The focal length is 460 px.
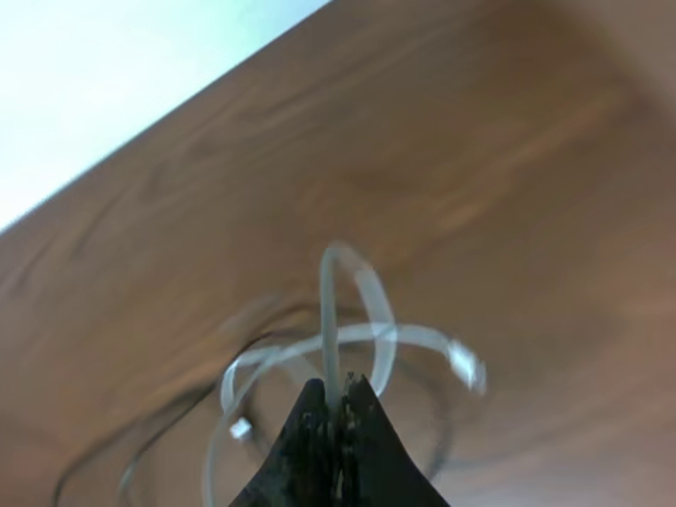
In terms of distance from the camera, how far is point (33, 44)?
18.11 inches

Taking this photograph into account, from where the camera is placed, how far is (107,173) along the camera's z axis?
0.631 meters

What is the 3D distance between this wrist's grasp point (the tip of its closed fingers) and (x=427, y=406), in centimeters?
41.3

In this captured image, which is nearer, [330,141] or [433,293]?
[433,293]

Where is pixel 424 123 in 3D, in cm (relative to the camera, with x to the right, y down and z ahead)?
(10.2, -15.4, 54.2)

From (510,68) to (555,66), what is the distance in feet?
0.157

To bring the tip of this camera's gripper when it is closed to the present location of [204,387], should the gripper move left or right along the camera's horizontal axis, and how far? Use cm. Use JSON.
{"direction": "left", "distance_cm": 15.4}

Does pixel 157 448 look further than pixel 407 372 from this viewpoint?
Yes

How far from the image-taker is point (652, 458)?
425 mm

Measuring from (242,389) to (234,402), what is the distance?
0.017m

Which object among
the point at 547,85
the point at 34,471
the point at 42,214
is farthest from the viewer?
the point at 42,214

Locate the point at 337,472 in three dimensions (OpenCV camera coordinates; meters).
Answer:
(0.000, 0.031, 0.065)

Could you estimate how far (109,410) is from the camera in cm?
55.7

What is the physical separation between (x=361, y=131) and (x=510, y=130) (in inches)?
6.72

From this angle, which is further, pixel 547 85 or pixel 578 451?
pixel 547 85

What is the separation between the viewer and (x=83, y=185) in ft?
2.088

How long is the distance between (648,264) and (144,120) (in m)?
0.628

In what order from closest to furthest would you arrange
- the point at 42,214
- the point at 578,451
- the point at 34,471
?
1. the point at 578,451
2. the point at 34,471
3. the point at 42,214

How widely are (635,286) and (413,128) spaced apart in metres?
0.286

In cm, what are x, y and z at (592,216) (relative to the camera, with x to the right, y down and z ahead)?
(26.3, -3.9, 47.9)

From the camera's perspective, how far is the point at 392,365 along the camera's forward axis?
1.618 feet

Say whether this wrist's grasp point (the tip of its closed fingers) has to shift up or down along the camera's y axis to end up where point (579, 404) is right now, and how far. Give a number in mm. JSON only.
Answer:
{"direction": "down", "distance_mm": 112}

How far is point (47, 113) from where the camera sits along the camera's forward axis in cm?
53.4

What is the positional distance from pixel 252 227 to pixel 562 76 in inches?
15.63

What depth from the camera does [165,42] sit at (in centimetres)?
53.6

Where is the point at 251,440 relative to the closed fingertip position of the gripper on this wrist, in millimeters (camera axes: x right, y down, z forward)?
(-94, 175, 416)

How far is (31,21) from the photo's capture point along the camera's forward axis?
0.441 m
